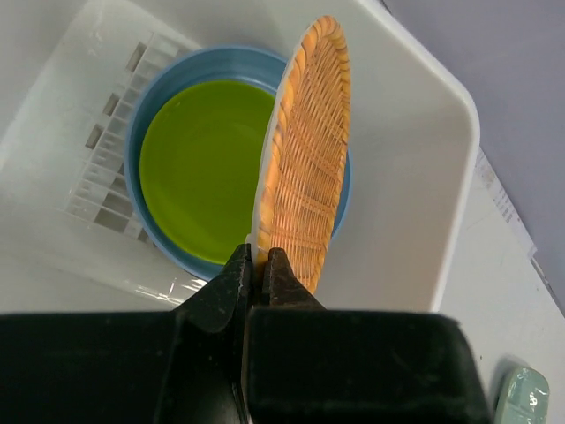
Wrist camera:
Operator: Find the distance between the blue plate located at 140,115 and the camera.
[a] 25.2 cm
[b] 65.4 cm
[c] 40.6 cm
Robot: a
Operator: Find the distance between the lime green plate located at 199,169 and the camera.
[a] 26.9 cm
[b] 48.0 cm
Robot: a
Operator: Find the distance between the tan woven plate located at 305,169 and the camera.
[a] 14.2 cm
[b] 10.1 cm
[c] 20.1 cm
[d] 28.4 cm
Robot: c
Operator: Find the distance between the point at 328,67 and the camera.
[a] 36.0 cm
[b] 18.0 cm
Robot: b
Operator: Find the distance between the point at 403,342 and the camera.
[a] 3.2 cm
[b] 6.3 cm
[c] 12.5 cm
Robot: a
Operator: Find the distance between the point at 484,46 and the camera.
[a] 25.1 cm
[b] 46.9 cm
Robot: b
